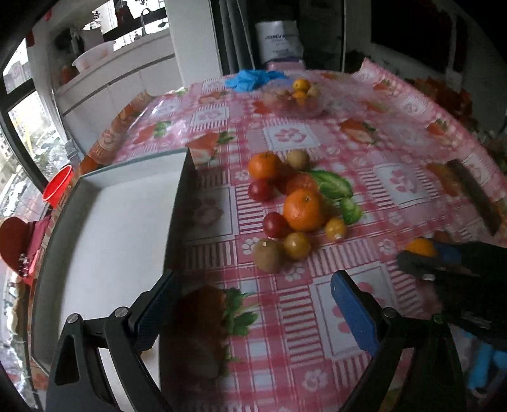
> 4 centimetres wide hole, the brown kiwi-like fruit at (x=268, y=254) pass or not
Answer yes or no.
Yes
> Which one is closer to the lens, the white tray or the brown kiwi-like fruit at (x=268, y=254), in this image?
The brown kiwi-like fruit
